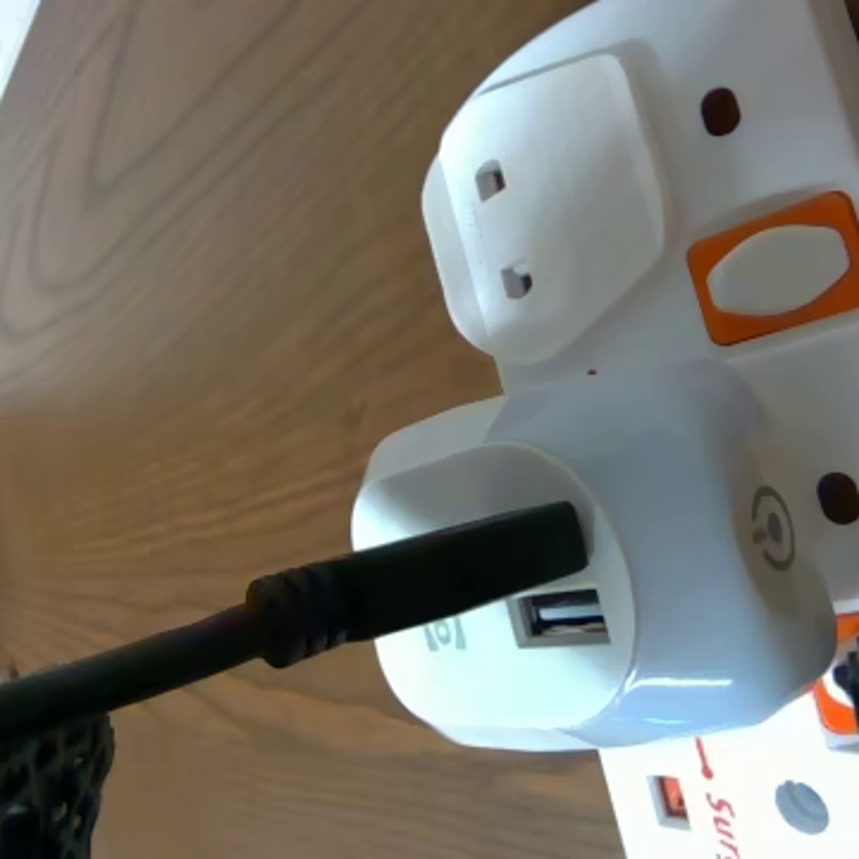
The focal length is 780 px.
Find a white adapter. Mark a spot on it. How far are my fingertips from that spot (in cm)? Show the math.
Where the fingertips would meet: at (447, 710), depth ≈ 9.5 cm
White adapter: at (542, 671), depth ≈ 9.5 cm
Forward = object depth − fingertip depth = 9.5 − 9.5 = 0.0 cm
Right of the fingertips ≈ 1.2 cm
Down from the fingertips ≈ -0.5 cm
Total distance = √(forward² + right² + down²) = √(0.0² + 1.2² + (-0.5)²) = 1.3 cm
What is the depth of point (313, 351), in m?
0.230
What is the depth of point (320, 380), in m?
0.229
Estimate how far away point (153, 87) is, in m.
0.289
